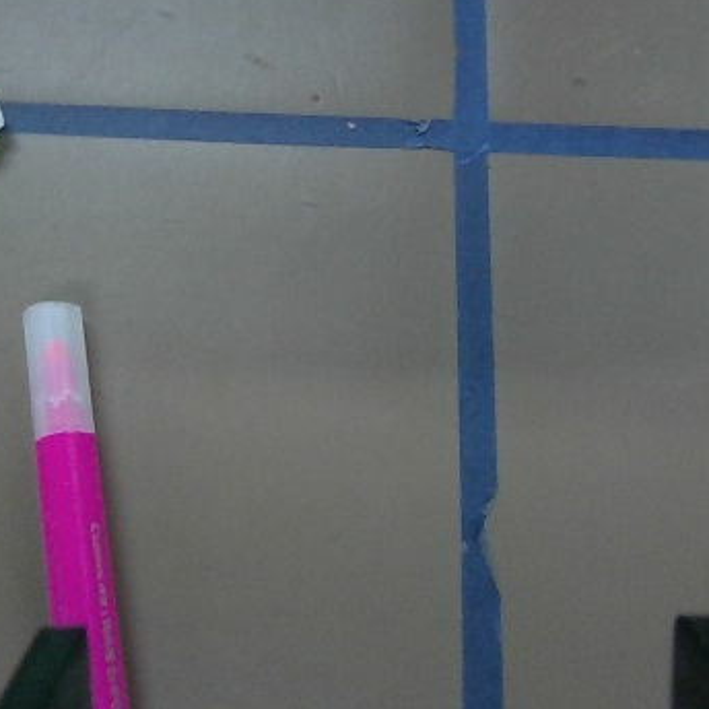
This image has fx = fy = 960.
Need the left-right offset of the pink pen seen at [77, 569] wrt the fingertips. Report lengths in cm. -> 6.8 cm left.
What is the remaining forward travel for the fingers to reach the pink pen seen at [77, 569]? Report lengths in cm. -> 7.2 cm.
